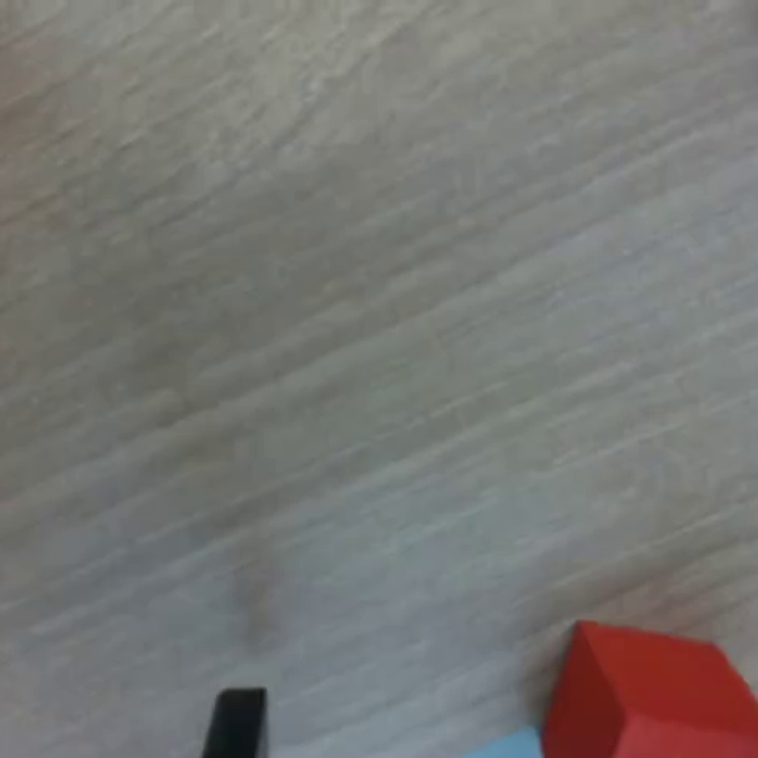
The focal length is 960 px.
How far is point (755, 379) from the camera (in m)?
0.15
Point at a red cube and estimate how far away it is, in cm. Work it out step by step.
Location: (659, 697)
Endpoints: (553, 689), (749, 689)
Size in pixels = 749 - 553 = 196 px
True size: about 3.1 cm
Depth = focal length * true size / size in pixels = 960 * 3.1 / 196 = 15.2 cm
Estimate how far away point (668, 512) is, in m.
0.16
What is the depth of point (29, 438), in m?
0.15
